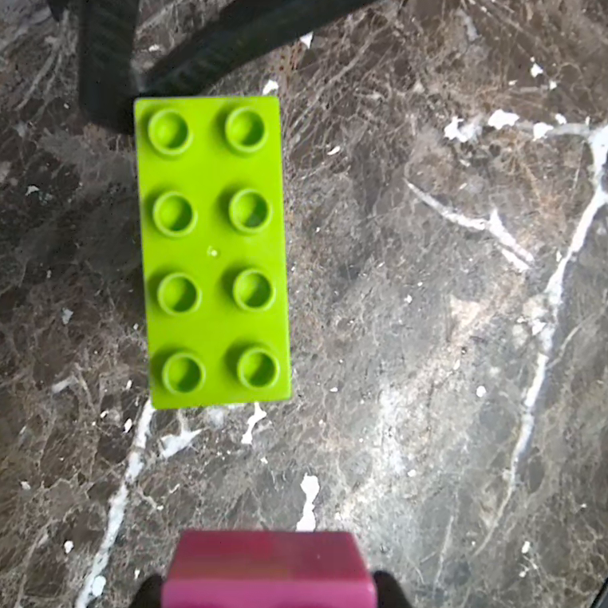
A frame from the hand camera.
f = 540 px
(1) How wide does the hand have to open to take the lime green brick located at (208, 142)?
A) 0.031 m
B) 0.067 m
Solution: A
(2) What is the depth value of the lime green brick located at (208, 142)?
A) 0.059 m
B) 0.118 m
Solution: B
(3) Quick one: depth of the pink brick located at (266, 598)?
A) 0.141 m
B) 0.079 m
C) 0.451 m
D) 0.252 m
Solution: B
